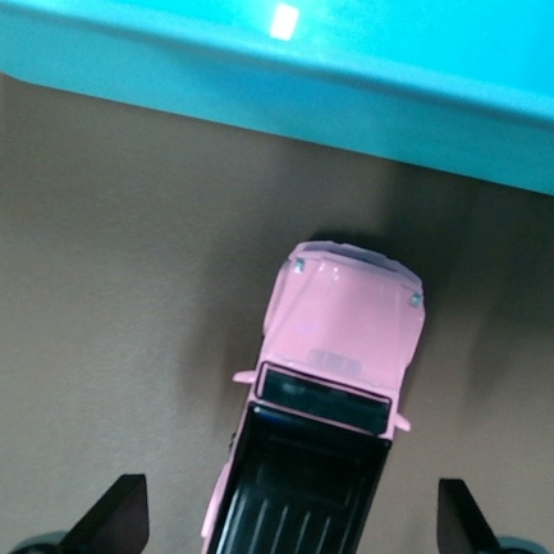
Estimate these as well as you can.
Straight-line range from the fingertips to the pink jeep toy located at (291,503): 2.3 cm.
